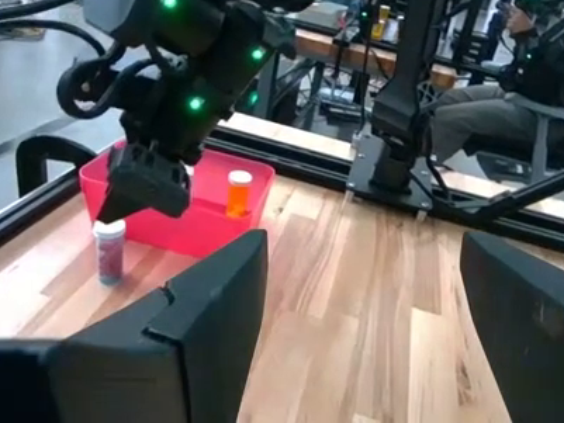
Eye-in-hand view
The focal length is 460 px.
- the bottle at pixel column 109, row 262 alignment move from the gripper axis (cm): left: 21.9, then down: 16.6
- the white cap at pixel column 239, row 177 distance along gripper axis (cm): 40.0
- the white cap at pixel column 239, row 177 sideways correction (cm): left: 11.9
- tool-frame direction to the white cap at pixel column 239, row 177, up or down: down
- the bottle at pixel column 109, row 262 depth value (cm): 42.3
